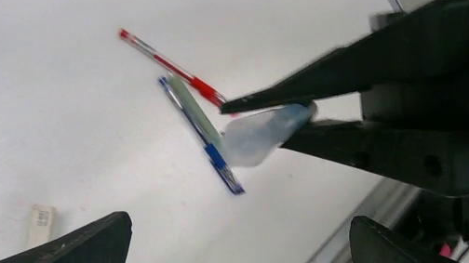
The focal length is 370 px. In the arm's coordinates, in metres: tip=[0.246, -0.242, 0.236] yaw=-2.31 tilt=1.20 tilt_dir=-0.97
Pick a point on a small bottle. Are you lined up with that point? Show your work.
Small bottle: pixel (274, 124)
Where the gripper would land if it went straight down: (121, 249)
Offset right in the image ~ 0.010 m
Offset up in the image ~ 0.041 m
Image right, in the arm's axes = (cos(yaw), sin(yaw)) = (cos(-2.31), sin(-2.31)) = (-0.674, -0.739)
Image up, in the arm's axes = (-sin(yaw), cos(yaw)) = (0.739, -0.674)
Move = offset right * image right + offset up * image up = 0.010 * (-0.674, -0.739) + 0.041 * (0.739, -0.674) = (0.024, -0.035) m
New position = tip + move = (0.246, -0.242) + (0.024, -0.035) = (0.270, -0.277) m
Length of the move = sqrt(0.024**2 + (-0.035)**2) = 0.042 m
Lined up (within 0.02 m)? 0.042 >= 0.02, so no
